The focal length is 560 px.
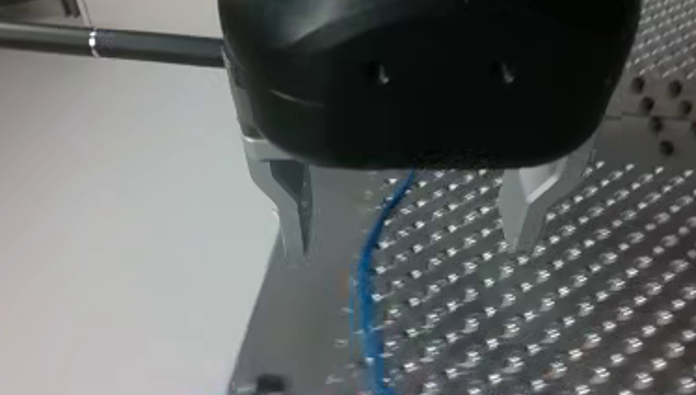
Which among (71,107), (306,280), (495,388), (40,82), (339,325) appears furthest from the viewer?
(40,82)

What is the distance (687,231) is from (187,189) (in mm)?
321

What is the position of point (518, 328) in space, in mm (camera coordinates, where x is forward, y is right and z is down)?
(287, 88, 68)

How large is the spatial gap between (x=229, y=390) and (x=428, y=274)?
4.79 inches

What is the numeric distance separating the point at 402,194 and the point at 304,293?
10.0cm

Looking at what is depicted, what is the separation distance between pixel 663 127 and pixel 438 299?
0.817ft

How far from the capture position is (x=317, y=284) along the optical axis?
1.018ft

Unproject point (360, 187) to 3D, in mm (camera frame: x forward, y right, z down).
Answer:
(371, 8, -7)

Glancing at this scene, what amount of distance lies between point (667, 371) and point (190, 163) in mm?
322

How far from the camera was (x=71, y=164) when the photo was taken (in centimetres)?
41.0

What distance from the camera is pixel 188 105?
47.2cm

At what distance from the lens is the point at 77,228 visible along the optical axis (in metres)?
0.36

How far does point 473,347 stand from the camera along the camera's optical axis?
27.9 cm

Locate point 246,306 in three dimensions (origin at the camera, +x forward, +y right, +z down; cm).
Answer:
(30.9, -5.5, 5.9)

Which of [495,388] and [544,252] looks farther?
[544,252]

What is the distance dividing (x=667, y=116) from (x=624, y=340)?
23.0 cm

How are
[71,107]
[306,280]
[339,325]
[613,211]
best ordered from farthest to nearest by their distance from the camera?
[71,107] → [613,211] → [306,280] → [339,325]

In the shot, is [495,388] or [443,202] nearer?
[495,388]

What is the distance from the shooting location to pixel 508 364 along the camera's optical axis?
271 millimetres

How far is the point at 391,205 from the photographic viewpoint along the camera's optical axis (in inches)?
14.04

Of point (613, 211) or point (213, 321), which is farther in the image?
point (613, 211)

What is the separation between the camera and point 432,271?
317 millimetres

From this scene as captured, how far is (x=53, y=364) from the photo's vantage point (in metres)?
0.28
